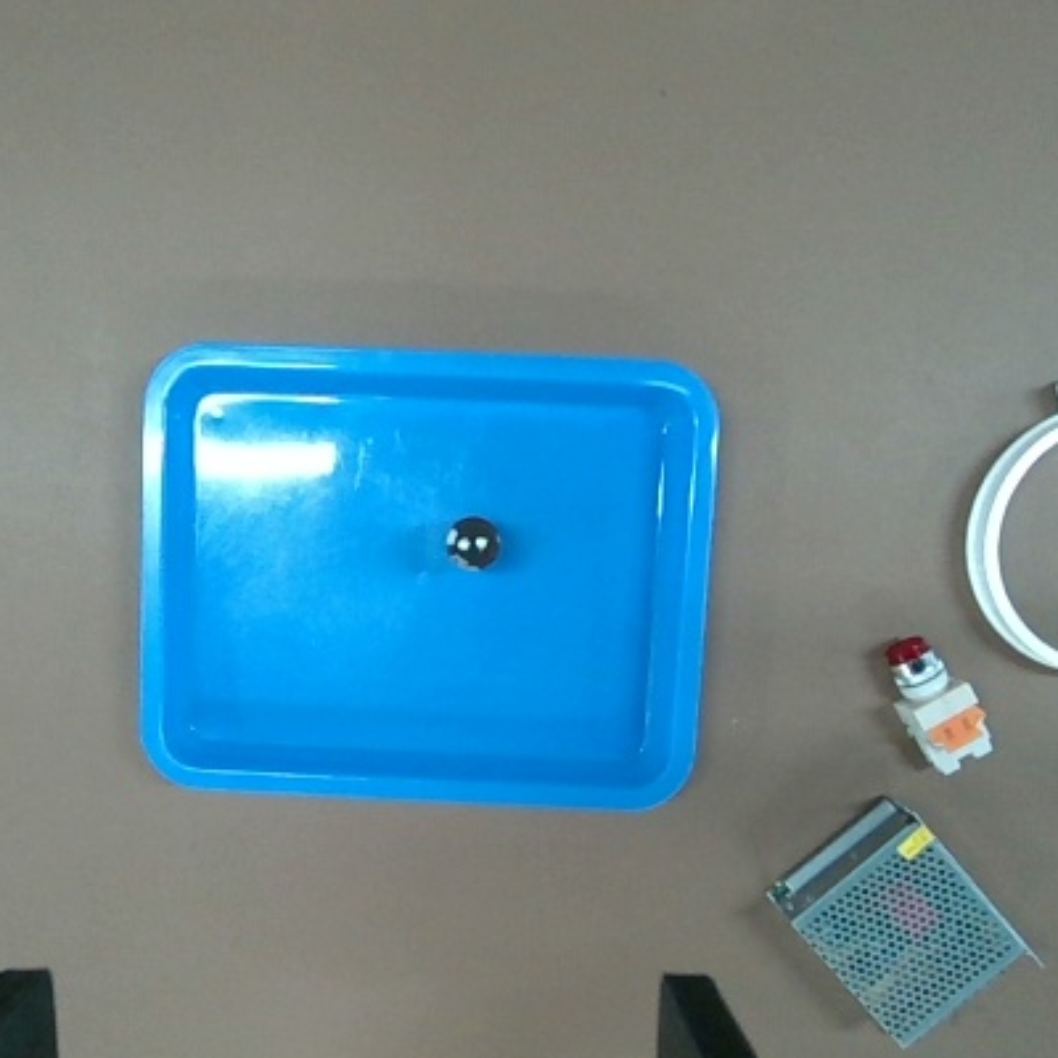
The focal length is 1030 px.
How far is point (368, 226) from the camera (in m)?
0.610
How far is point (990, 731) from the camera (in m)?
0.641
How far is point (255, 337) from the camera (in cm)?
61.9
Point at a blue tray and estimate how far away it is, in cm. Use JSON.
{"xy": [326, 657], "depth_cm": 64.1}
